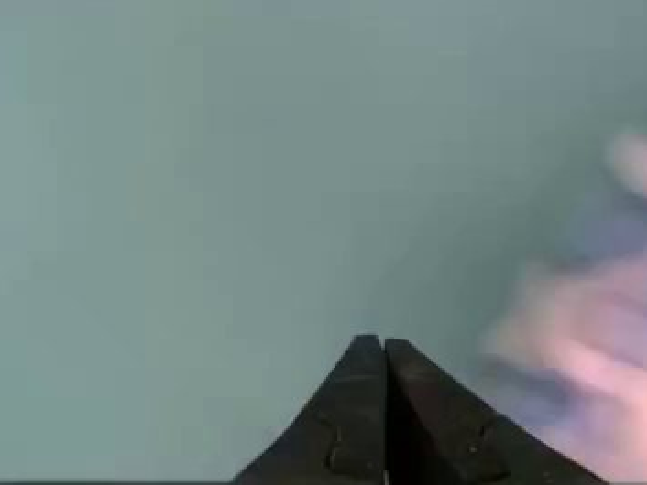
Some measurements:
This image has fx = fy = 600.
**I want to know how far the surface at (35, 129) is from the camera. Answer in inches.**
about 7.8 in

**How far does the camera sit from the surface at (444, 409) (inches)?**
about 2.9 in

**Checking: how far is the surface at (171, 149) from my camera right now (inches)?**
about 7.3 in

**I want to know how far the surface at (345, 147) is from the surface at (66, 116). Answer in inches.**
about 3.7 in

